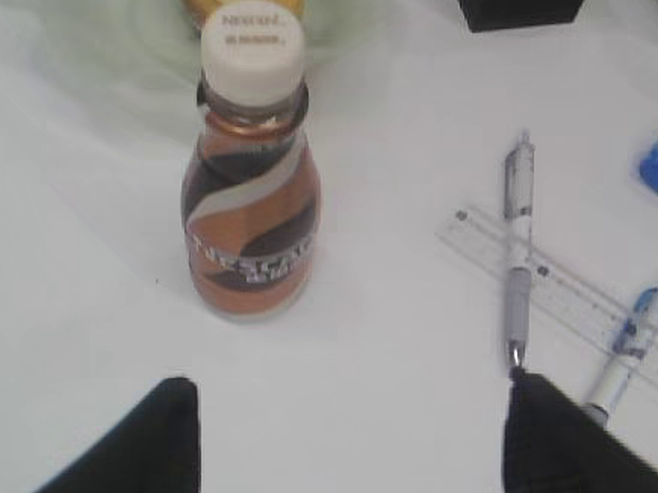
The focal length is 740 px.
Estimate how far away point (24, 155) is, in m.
0.391
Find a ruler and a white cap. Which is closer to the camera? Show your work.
Ruler: pixel (477, 235), depth: about 38.6 cm
White cap: pixel (251, 37), depth: about 22.9 cm
Compare the depths: 22.9 < 38.6
Closer: white cap
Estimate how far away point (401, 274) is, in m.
0.378
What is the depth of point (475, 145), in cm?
42.6
